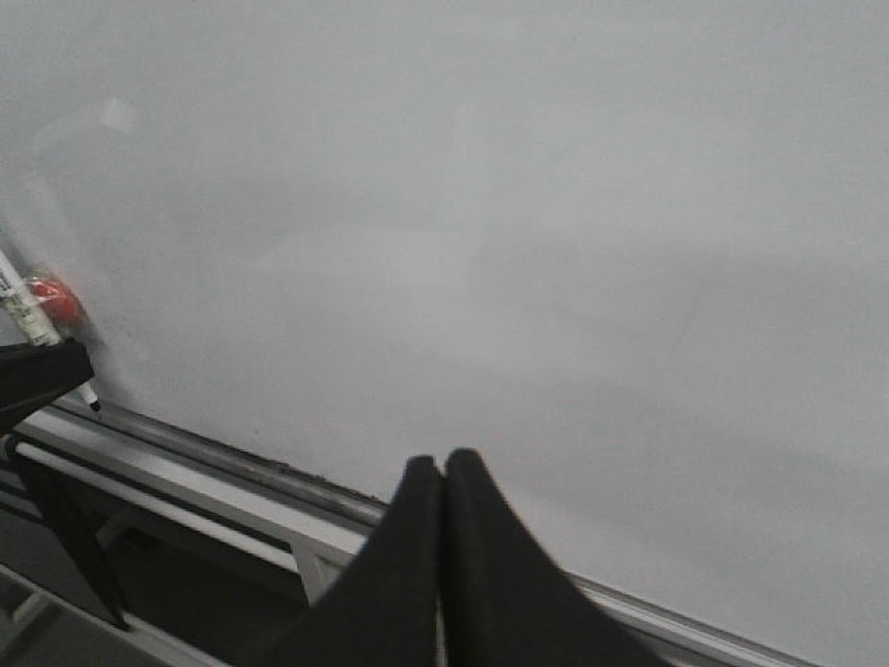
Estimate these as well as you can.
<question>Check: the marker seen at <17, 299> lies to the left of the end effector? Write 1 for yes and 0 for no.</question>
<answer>1</answer>
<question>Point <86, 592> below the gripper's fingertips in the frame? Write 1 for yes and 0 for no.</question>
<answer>1</answer>
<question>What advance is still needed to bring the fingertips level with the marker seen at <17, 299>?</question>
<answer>approx. 25.4 cm</answer>
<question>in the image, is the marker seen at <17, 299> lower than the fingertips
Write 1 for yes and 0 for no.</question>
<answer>0</answer>
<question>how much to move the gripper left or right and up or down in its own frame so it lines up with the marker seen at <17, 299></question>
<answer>left by 23.0 cm, down by 4.9 cm</answer>
